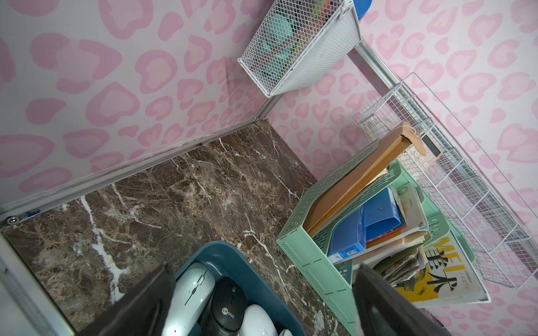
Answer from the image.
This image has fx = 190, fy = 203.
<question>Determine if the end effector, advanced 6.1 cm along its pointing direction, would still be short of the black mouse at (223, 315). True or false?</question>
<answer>True</answer>
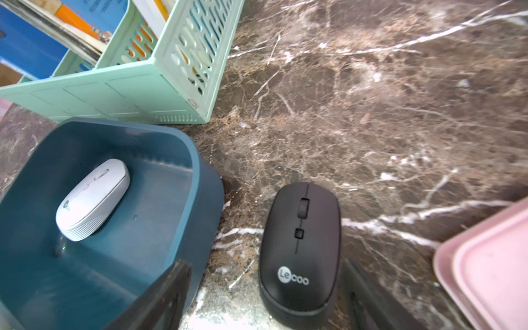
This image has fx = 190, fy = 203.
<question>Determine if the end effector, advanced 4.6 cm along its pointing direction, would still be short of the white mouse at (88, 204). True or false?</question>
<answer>True</answer>
